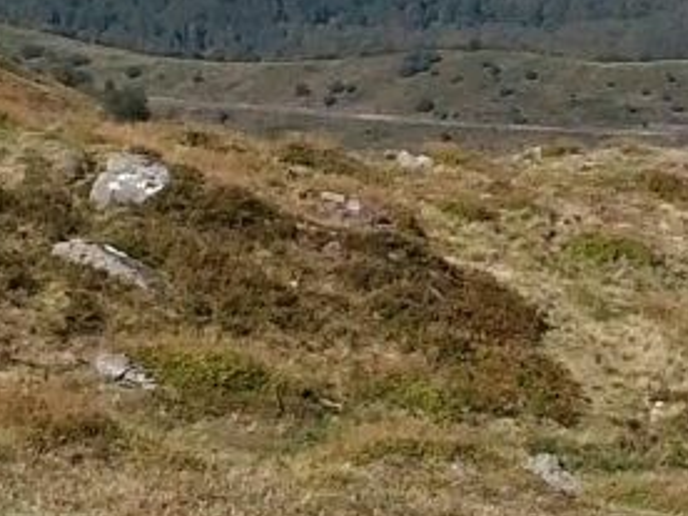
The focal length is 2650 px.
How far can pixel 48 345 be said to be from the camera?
3541cm

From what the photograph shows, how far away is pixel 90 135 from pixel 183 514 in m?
20.2

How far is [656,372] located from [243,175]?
939 cm

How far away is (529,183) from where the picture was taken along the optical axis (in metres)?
54.1

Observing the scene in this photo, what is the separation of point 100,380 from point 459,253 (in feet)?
37.1

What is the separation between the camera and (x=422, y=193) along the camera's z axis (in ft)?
162

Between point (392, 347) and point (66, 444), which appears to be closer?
point (66, 444)

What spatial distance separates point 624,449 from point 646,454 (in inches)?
12.2

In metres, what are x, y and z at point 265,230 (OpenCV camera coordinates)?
(-1.18, -0.43, 40.88)

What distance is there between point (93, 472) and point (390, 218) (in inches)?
640

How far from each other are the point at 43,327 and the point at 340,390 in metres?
4.10

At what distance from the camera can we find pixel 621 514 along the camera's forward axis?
30.3 metres

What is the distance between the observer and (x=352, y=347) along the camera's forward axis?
123 ft

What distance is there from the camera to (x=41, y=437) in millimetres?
29888

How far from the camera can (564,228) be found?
47696 millimetres

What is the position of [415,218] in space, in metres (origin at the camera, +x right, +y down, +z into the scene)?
(1.26, -0.69, 45.79)

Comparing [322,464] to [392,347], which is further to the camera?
[392,347]

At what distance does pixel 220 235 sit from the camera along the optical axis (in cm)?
4006

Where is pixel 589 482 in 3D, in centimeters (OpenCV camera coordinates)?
(308, 279, 3290)

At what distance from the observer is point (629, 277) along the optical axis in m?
45.0
